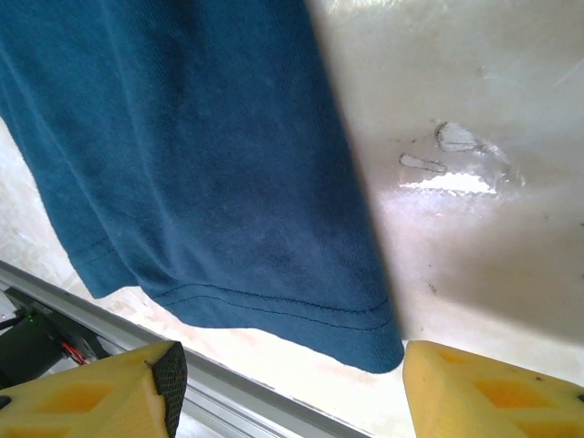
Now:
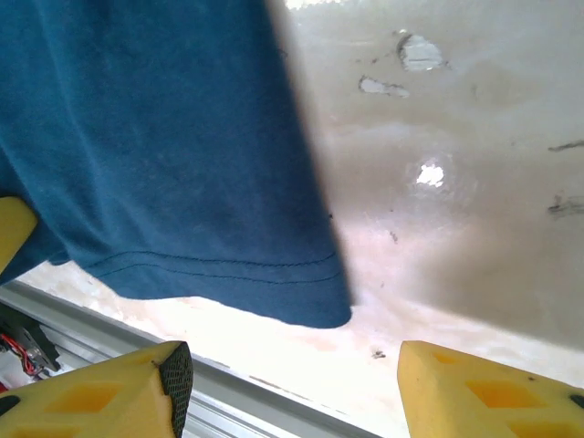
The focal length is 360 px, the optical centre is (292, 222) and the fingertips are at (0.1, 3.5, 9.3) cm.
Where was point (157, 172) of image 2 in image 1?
[222, 220]
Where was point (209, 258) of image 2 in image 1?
[270, 295]
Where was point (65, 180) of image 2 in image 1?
[139, 225]
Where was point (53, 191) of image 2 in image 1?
[129, 234]
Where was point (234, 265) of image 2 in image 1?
[293, 304]
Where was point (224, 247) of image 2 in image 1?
[284, 287]
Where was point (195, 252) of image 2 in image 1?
[256, 289]
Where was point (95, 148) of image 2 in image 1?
[164, 201]
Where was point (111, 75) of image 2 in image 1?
[184, 138]
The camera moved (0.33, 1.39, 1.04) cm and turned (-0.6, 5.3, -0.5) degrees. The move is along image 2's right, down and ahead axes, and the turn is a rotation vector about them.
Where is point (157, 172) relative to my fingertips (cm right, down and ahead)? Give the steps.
Match in image 1: (222, 220)
Lens distortion: small
With the camera's turn undone = (222, 220) rotated by (0.6, -5.3, 0.5) degrees = (187, 215)
Disparity in y = 215 - 172 = 43 px
Pixels from centre = 215 - 222 = -7 px
Depth = (focal length * move down - pixels from centre * move ahead) / disparity = (360 * 1.39 - (-7) * 1.04) / 43 = (500.4 - (-7.28)) / 43 = 507.68 / 43 = 11.8 cm
Right of the camera = (x - centre x) * depth / focal length = (157 - 292) * 11.8 / 360 = -4.4 cm
Down from the camera = (y - centre y) * depth / focal length = (172 - 222) * 11.8 / 360 = -1.6 cm
From the fingertips = (right, down, depth) - fingertips = (-4.4, -1.6, 11.8) - (0.1, 3.5, 9.3) = (-4.5, -5.1, 2.5) cm
Between the fingers? no
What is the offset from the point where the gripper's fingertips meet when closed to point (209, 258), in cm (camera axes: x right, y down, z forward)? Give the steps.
Match in image 1: (270, 295)
Lens distortion: small
With the camera's turn undone = (270, 295) rotated by (0.6, -5.3, 0.5) degrees = (236, 291)
Disparity in y = 291 - 258 = 33 px
Pixels from centre = 291 - 222 = 69 px
Depth = (focal length * move down - pixels from centre * move ahead) / disparity = (360 * 1.39 - 69 * 1.04) / 33 = (500.4 - 71.76) / 33 = 428.64 / 33 = 13.0 cm
Right of the camera = (x - centre x) * depth / focal length = (209 - 292) * 13.0 / 360 = -3.0 cm
Down from the camera = (y - centre y) * depth / focal length = (258 - 222) * 13.0 / 360 = 1.3 cm
From the fingertips = (right, down, depth) - fingertips = (-3.0, 1.3, 13.0) - (0.1, 3.5, 9.3) = (-3.1, -2.2, 3.7) cm
Between the fingers? no
